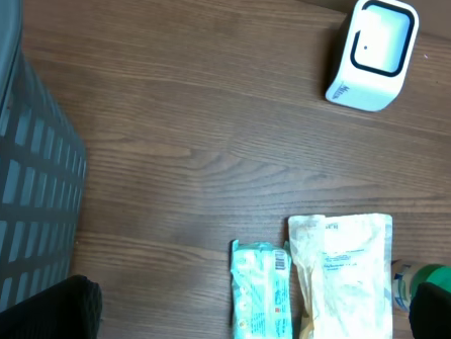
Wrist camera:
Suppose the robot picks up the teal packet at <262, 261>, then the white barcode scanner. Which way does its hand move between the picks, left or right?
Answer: right
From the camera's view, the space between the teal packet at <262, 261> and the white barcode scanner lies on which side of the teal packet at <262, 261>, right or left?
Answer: right
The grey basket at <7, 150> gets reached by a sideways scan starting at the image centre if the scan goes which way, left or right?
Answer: left
